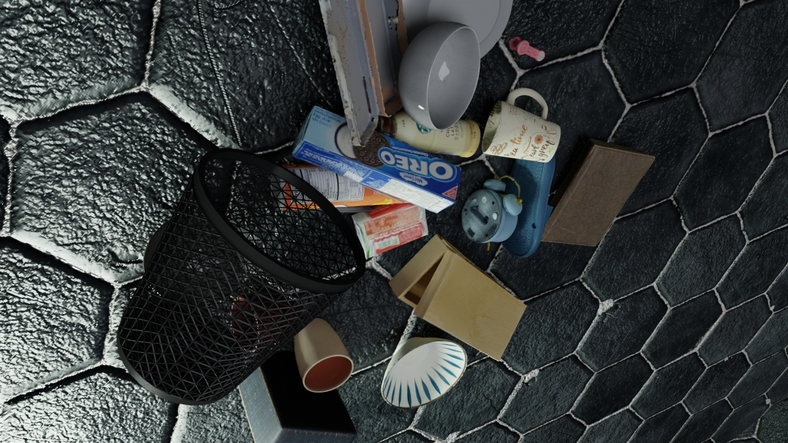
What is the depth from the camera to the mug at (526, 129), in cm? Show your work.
Edges: (483, 131), (561, 131)
Physical size parallel to the image plane ≈ 11.7 cm
Apparent size = 561 − 483 = 78 px
Focal length ≈ 560 px
Depth = focal length × physical size / apparent size = 560 × 11.7 / 78 = 84.0 cm
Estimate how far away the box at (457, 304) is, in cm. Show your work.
Edges: (406, 263), (507, 345)
Physical size parallel to the image plane ≈ 23.3 cm
Apparent size = √((507 − 406)² + (345 − 263)²) = 130 px
Depth = focal length × physical size / apparent size = 560 × 23.3 / 130 = 100.4 cm
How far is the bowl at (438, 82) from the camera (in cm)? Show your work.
Edges: (438, 22), (438, 129)
Physical size parallel to the image plane ≈ 13.8 cm
Apparent size = 129 − 22 = 107 px
Depth = focal length × physical size / apparent size = 560 × 13.8 / 107 = 72.2 cm
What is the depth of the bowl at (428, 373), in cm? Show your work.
Edges: (385, 371), (464, 371)
Physical size parallel to the image plane ≈ 15.2 cm
Apparent size = 464 − 385 = 79 px
Depth = focal length × physical size / apparent size = 560 × 15.2 / 79 = 107.7 cm
